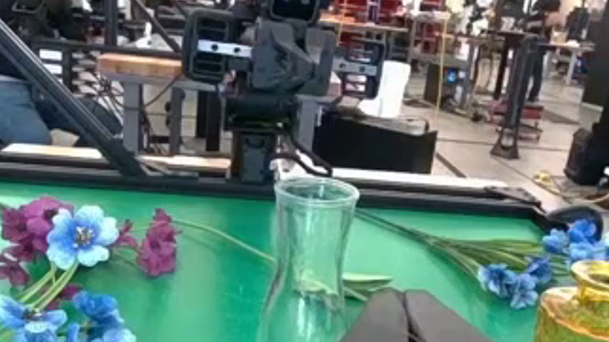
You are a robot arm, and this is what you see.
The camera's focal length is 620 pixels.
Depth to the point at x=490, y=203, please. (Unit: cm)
about 78 centimetres
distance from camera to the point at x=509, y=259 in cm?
about 59 centimetres
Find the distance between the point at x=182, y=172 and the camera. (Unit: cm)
about 77 centimetres
